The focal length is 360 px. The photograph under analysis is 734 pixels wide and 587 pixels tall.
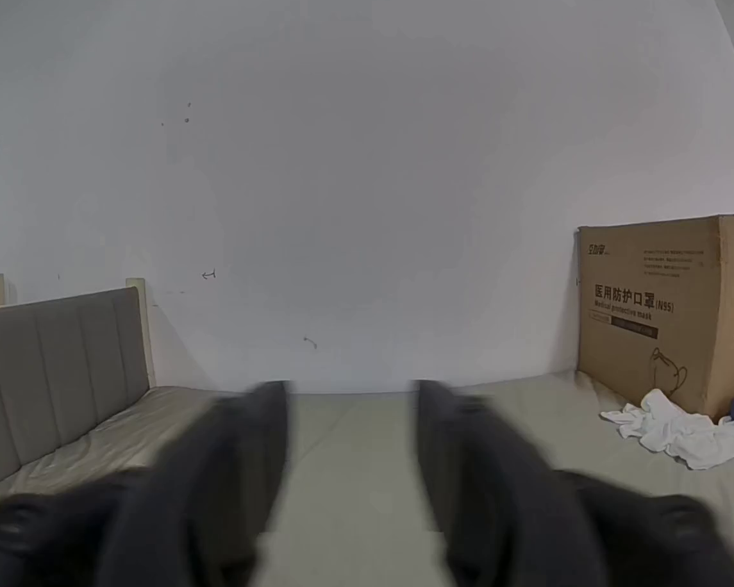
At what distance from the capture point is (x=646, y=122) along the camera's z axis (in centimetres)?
105.2

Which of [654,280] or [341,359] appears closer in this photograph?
[654,280]

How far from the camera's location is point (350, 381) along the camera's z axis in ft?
3.87

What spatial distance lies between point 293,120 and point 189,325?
78.1 centimetres

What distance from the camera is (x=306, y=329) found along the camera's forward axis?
115.8 cm

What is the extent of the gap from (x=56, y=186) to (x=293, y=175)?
1.05 meters

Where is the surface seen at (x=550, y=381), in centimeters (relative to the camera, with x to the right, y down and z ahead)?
(59.8, 30.9, 109.6)

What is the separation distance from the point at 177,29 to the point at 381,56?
2.697 feet

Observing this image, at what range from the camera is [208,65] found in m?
1.04

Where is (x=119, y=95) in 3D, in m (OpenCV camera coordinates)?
(-0.971, -0.728, 1.043)

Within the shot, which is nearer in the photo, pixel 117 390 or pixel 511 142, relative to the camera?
pixel 117 390

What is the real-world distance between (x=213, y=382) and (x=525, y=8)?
180.4cm

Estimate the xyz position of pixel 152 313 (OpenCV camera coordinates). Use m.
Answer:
(-0.756, 0.098, 1.151)

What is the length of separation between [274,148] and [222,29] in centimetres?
54.9

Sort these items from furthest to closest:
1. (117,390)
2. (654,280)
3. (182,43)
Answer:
(182,43) > (117,390) > (654,280)

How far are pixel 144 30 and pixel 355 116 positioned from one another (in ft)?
3.24

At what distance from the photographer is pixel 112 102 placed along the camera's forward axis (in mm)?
1046

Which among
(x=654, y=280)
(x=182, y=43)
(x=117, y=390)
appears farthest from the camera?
(x=182, y=43)

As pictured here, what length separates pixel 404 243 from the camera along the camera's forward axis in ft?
3.69

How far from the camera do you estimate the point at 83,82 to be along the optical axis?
1.03 metres

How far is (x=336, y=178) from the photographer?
1096 millimetres

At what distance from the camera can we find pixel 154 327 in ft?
3.79

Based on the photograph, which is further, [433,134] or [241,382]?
[241,382]
